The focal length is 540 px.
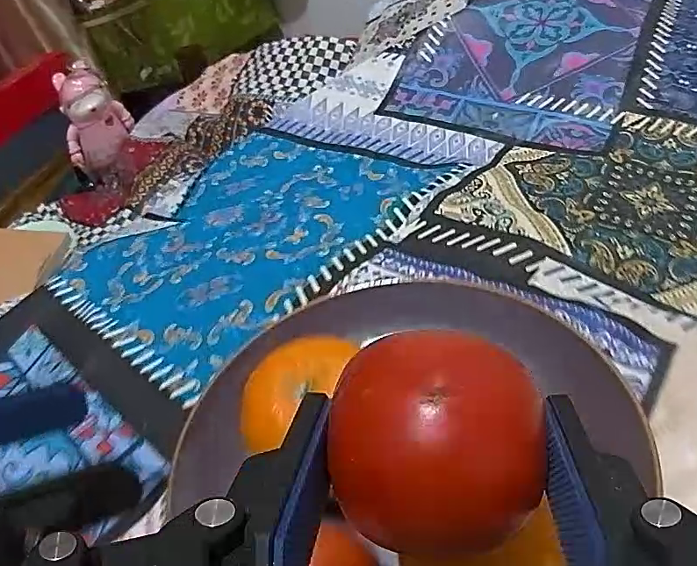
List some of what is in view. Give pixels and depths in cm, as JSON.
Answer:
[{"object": "red tomato", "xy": [438, 440], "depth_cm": 8.8}]

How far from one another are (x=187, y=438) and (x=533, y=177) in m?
0.28

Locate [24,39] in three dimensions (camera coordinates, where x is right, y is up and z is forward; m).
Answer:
(-1.042, 0.738, 1.349)

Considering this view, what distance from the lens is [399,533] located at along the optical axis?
90mm

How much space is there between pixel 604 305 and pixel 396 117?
10.47 inches

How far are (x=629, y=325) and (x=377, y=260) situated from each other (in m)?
0.14

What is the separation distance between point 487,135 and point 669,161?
0.468 ft

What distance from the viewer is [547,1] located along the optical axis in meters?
0.44

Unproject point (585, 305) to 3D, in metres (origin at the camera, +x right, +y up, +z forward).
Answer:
(0.117, -0.012, 0.251)

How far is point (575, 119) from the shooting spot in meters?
0.38

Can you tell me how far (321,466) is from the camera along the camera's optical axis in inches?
3.98

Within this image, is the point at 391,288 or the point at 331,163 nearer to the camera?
the point at 391,288

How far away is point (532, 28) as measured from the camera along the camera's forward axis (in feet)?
1.42

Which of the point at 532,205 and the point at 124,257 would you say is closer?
the point at 532,205

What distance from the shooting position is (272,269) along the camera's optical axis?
315 mm

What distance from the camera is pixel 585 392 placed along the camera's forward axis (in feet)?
0.67

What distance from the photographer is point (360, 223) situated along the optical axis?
1.127ft

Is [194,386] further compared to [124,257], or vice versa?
[124,257]
